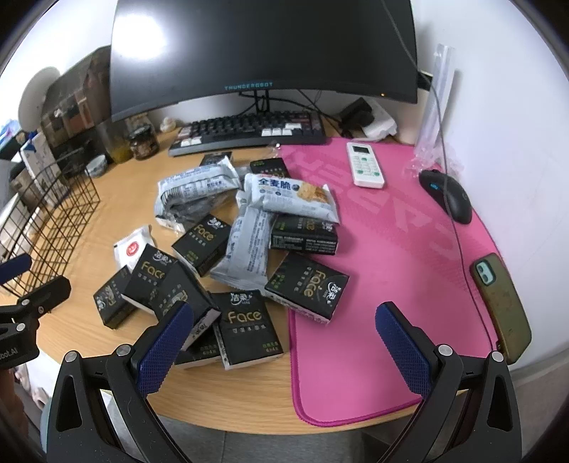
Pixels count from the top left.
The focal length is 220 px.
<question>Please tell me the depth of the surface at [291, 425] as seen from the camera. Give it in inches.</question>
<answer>5.2in</answer>
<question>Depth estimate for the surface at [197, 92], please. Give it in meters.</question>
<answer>0.274m</answer>
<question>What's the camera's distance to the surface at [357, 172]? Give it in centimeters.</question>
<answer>29.6cm</answer>
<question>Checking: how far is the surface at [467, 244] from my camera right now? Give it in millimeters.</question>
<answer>235mm</answer>
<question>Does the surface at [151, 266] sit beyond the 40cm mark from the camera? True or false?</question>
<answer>false</answer>
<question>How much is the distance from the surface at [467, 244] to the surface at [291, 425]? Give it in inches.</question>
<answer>12.4in</answer>
